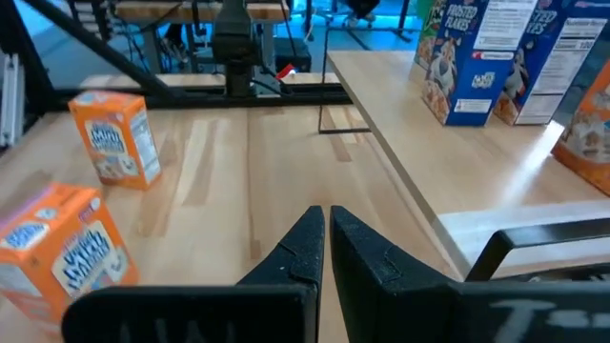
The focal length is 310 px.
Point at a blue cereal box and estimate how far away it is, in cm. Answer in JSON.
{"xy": [483, 24], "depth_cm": 24.3}
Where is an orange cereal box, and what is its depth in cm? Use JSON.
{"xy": [581, 151], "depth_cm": 24.1}
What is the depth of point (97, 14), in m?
1.523
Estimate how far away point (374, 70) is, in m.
0.424
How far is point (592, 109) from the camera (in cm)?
23.2
